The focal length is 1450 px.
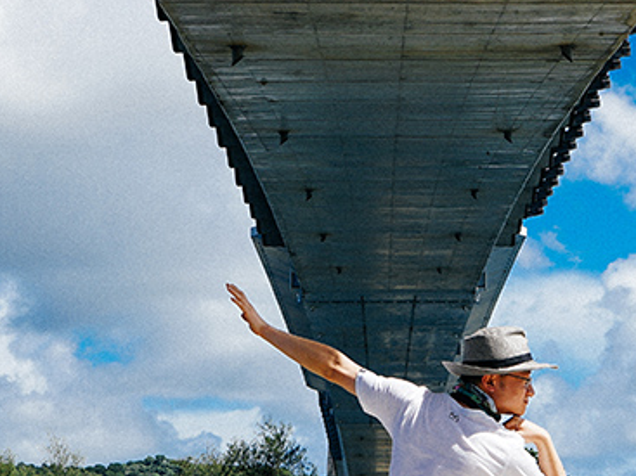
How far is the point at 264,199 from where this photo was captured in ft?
104

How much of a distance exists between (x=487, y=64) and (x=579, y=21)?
2510 mm

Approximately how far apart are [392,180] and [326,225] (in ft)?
13.4

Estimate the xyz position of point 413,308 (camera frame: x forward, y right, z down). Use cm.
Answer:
(3968, 264, 196)

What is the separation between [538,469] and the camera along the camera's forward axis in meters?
3.73

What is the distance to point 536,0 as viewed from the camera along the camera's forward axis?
1731cm

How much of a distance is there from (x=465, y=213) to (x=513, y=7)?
43.8 ft

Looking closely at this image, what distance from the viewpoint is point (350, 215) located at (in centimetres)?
3084

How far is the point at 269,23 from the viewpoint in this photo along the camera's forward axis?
1862 cm

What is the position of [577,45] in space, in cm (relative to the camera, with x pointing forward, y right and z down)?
(1939, 350, -258)

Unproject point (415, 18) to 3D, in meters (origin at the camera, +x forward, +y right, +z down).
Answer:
(18.27, 1.23, -2.76)

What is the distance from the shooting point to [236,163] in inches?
1159

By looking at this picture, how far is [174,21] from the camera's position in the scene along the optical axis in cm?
1840

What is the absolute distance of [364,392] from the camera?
3.96 metres

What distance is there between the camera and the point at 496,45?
19.5m
